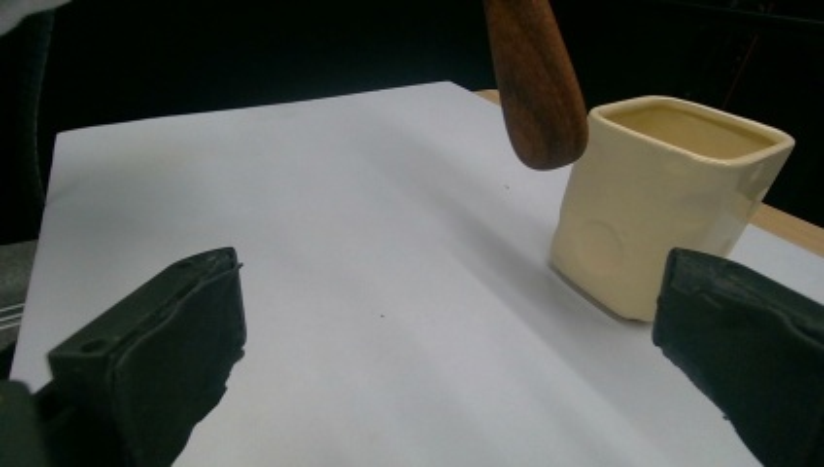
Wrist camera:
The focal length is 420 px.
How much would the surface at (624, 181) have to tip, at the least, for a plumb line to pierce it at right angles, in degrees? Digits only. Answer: 89
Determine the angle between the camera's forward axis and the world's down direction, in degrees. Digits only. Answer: 54
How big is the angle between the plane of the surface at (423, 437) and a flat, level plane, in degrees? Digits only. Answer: 0
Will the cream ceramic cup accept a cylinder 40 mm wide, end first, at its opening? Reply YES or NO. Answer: YES
